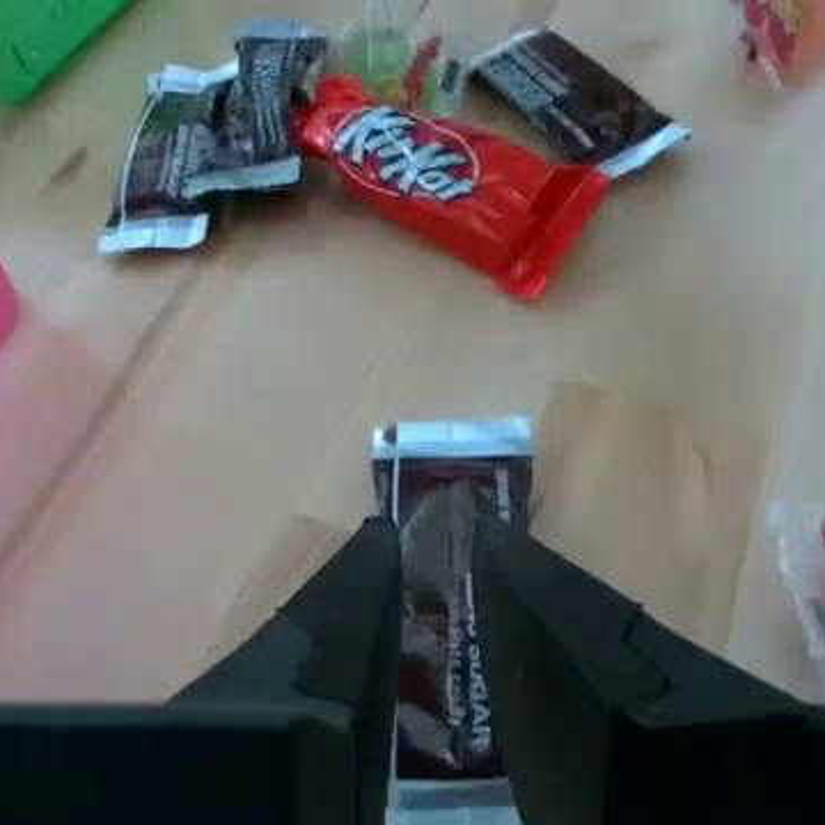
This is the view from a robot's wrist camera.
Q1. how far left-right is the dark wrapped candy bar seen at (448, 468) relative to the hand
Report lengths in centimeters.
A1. right by 0.5 cm

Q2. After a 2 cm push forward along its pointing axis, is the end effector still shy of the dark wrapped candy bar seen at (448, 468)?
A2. yes

